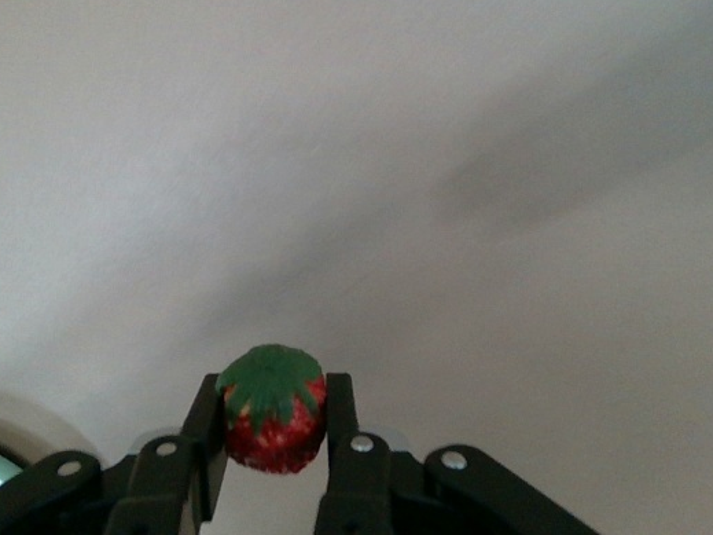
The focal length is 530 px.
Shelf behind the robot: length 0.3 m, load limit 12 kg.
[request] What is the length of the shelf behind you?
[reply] 0.3 m
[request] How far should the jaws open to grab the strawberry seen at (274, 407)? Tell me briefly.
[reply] Just about 2.7 cm.
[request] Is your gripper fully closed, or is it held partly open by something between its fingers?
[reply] Held partly open
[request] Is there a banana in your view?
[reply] No, there is no banana in view.
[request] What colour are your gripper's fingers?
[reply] Black
